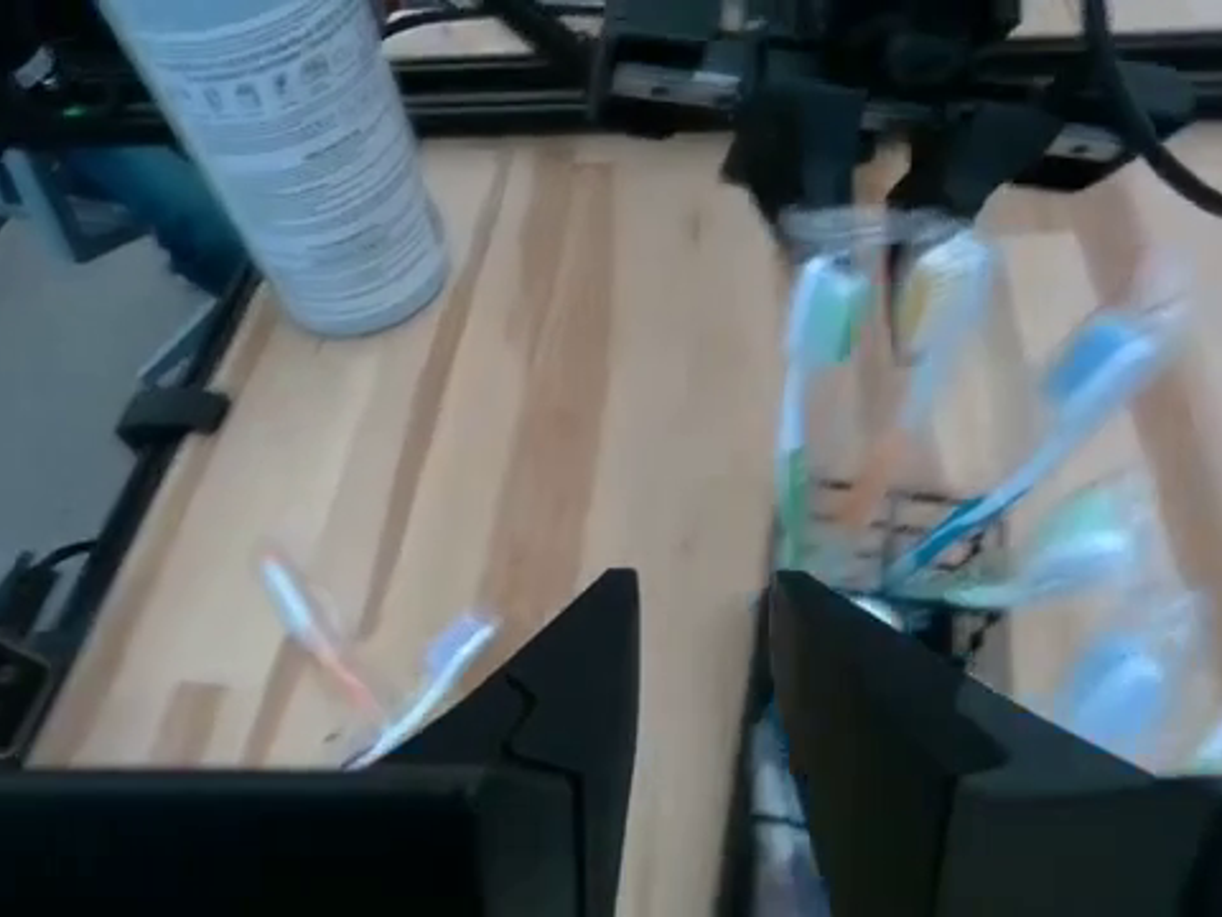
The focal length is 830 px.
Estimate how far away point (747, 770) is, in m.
0.321
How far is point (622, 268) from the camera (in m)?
0.501
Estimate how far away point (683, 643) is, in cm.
36.2
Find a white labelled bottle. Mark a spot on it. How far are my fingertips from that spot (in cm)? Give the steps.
Where the fingertips would meet: at (707, 604), depth ~ 10.9 cm
White labelled bottle: at (266, 75), depth ~ 35.8 cm
Forward = object depth - fingertip depth = 35.8 - 10.9 = 24.9 cm
Right of the fingertips ~ -16.8 cm
Down from the fingertips ~ -18.7 cm
Straight-line distance = sqrt(forward**2 + right**2 + down**2) = sqrt(24.9**2 + (-16.8)**2 + (-18.7)**2) = 35.4 cm
